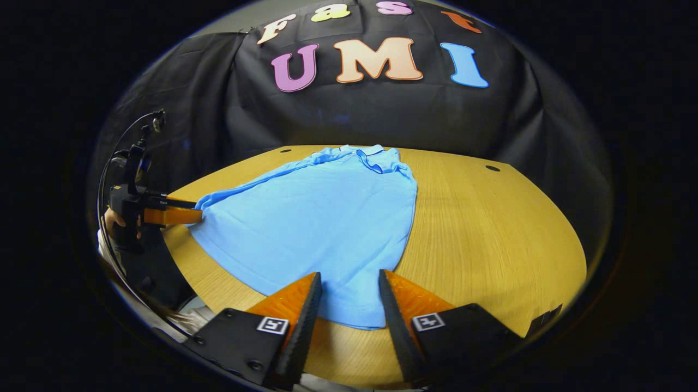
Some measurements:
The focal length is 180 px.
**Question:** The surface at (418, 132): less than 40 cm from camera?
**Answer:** no

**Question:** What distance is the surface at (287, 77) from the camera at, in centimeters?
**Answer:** Close to 62.1 cm.

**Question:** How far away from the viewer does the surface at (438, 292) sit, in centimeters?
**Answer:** Approximately 13.4 cm.

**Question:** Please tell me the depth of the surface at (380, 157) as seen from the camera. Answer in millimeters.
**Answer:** Around 521 mm.

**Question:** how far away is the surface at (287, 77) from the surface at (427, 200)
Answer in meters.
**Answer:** ~0.900 m

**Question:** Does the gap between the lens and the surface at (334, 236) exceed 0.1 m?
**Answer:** yes

